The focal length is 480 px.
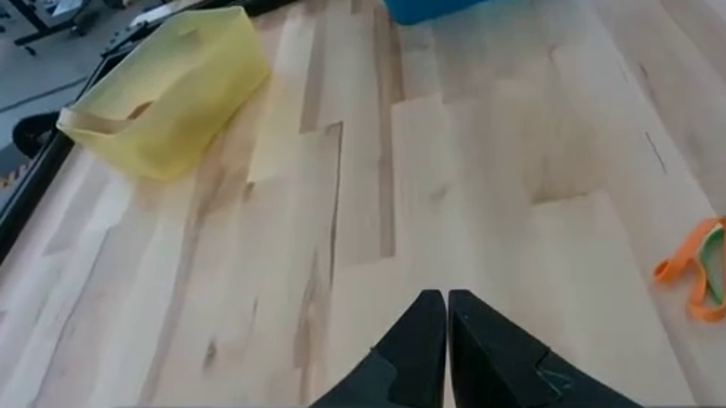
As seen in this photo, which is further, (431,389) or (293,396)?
(293,396)

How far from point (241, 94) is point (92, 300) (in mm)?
236

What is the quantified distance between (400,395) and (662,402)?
0.626ft

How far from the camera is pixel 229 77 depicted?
0.49m

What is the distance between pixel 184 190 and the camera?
1.469ft

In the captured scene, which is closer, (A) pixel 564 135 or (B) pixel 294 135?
(A) pixel 564 135

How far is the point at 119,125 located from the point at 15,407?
0.27 m

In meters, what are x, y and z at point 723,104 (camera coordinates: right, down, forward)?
(0.219, -0.061, 0.275)

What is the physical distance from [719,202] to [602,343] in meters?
0.10

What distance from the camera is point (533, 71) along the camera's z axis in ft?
1.20

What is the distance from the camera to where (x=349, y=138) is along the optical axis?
40.1 centimetres

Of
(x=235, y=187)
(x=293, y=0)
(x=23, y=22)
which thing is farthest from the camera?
(x=23, y=22)

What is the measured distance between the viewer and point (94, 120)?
0.50 m

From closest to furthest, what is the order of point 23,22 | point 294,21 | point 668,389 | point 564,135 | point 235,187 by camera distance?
point 668,389, point 564,135, point 235,187, point 294,21, point 23,22

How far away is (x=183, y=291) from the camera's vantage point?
1.183 ft

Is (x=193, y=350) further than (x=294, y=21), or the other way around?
(x=294, y=21)

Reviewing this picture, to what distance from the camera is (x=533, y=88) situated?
1.155 feet

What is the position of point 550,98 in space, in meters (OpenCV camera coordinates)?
(0.134, -0.076, 0.338)

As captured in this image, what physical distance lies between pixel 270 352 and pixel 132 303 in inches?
5.67

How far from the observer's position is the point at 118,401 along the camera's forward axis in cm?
31.7

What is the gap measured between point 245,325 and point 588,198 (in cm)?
22.7

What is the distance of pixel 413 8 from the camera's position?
469mm

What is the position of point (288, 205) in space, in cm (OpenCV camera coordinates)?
(-5.6, 0.1, 37.6)
